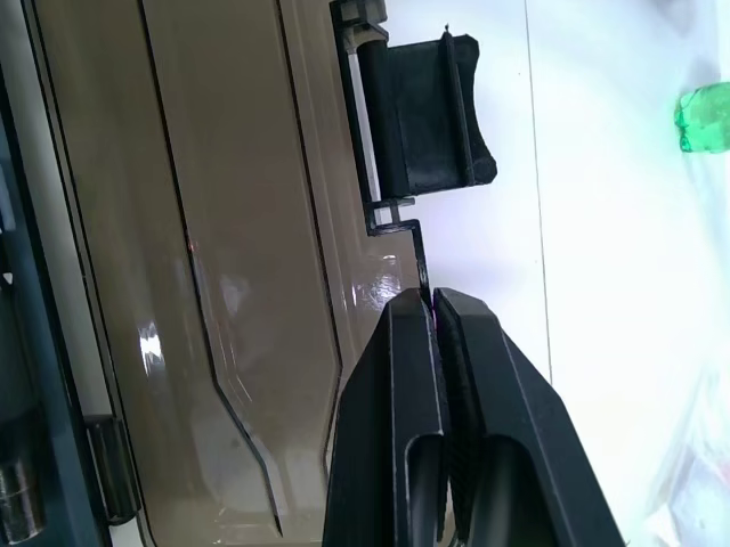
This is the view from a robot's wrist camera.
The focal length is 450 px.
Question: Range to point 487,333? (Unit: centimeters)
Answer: 7.3cm

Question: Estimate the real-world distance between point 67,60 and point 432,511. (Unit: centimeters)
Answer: 11.9cm

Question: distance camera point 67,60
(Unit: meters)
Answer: 0.102m

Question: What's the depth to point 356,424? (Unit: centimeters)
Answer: 6.3cm

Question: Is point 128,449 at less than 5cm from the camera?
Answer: no

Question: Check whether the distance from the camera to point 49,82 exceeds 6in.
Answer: no

